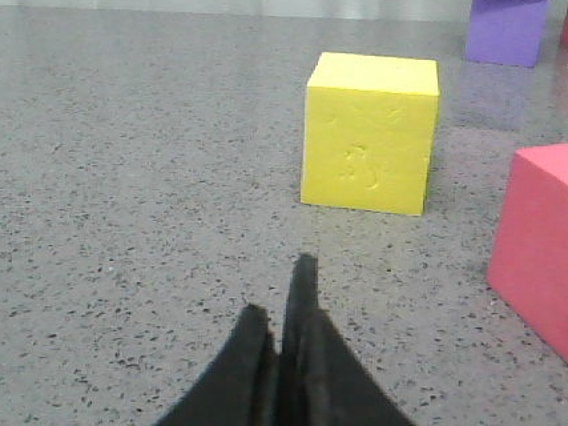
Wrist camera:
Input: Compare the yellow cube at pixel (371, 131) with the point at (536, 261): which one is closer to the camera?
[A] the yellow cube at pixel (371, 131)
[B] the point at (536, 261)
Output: [B] the point at (536, 261)
